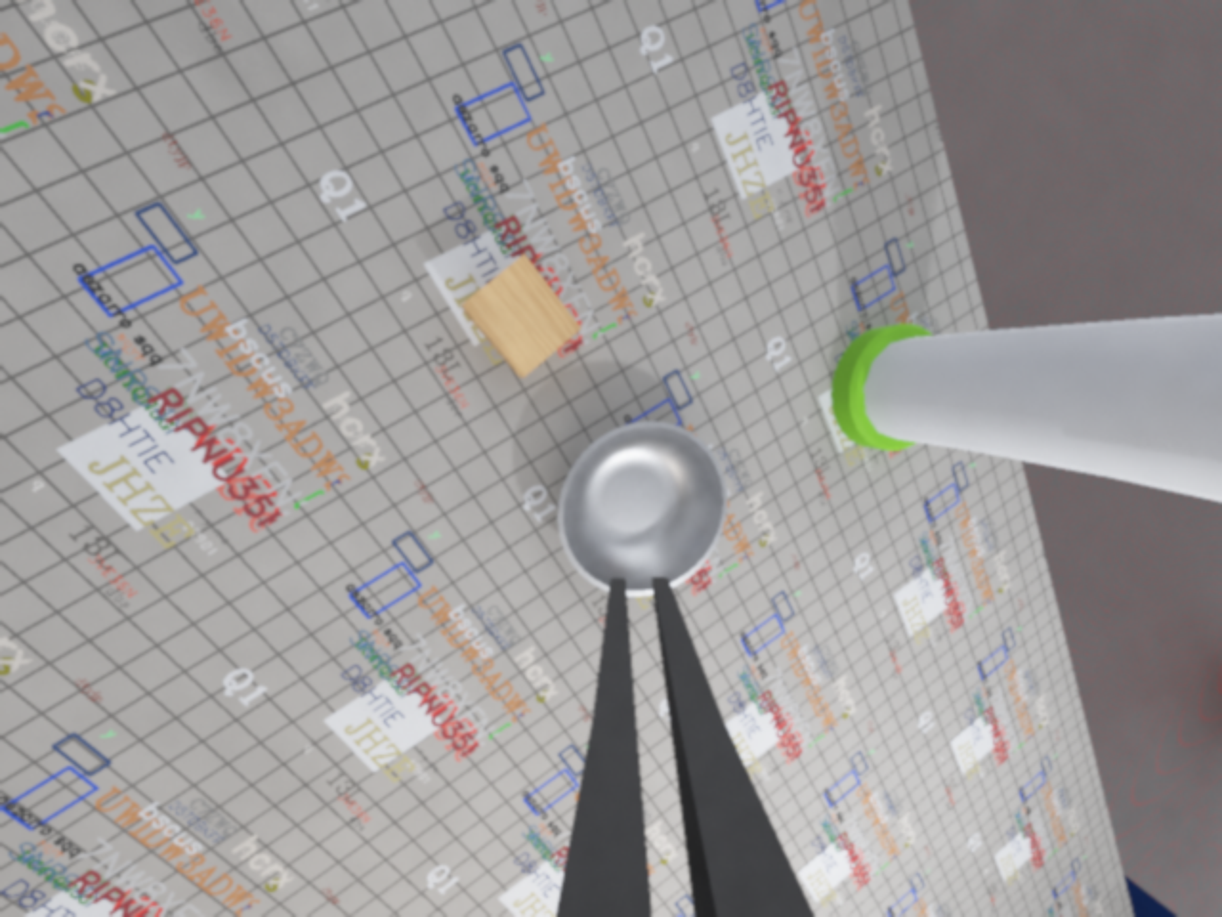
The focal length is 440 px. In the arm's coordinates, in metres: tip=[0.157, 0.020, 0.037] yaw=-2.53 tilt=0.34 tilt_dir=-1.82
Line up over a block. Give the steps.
Block: pixel (522, 316)
Spot straight below the gripper: (571, 494)
Error right in the image ≈ -0.025 m
Error up in the image ≈ 0.100 m
Image right, in the arm's axes = (cos(yaw), sin(yaw)) = (cos(-2.53), sin(-2.53)) = (-0.819, -0.574)
Image up, in the arm's axes = (-sin(yaw), cos(yaw)) = (0.574, -0.819)
Move = error right × image right + error up × image up = -0.025 × (-0.819, -0.574) + 0.100 × (0.574, -0.819) = (0.078, -0.068) m
New position = tip + move = (0.157, 0.020) + (0.078, -0.068) = (0.235, -0.048) m
Length of the move = √(0.078² + (-0.068)²) = 0.103 m
Lined up before moving (within 0.02 m)? 0.103 ≥ 0.02, so no
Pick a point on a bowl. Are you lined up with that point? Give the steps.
Bowl: pixel (642, 507)
Spot straight below the gripper: (571, 494)
Error right in the image ≈ 0.049 m
Error up in the image ≈ -0.016 m
Image right, in the arm's axes = (cos(yaw), sin(yaw)) = (cos(-2.53), sin(-2.53)) = (-0.819, -0.574)
Image up, in the arm's axes = (-sin(yaw), cos(yaw)) = (0.574, -0.819)
Move = error right × image right + error up × image up = 0.049 × (-0.819, -0.574) + (-0.016) × (0.574, -0.819) = (-0.049, -0.015) m
New position = tip + move = (0.157, 0.020) + (-0.049, -0.015) = (0.108, 0.005) m
Length of the move = √((-0.049)² + (-0.015)²) = 0.051 m
Lined up (within 0.02 m)? 0.051 ≥ 0.02, so no
